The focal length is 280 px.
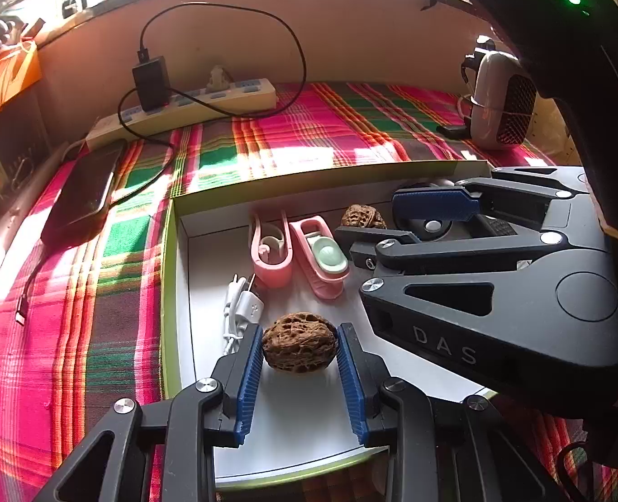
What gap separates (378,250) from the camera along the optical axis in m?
0.100

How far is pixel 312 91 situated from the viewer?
37.0 cm

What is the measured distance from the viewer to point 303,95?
35.6 centimetres

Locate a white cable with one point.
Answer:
[239,311]

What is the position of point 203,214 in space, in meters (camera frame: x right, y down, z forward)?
(-0.063, -0.023, 0.159)

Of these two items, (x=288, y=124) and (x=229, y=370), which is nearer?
(x=229, y=370)

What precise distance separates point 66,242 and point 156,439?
0.649 feet

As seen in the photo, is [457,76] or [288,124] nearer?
[288,124]

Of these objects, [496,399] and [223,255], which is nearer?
[496,399]

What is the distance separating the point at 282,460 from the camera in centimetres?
9.3

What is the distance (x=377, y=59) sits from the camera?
1.297ft

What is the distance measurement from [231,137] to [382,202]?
16.8cm

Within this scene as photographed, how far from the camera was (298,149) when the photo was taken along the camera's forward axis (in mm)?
242

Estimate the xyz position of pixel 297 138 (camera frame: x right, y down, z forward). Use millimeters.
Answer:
(-10, -112, 263)

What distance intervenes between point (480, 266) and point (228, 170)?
0.662 ft

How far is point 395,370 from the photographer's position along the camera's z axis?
0.122 meters

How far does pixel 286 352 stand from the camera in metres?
0.102

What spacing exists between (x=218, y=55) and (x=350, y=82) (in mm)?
222
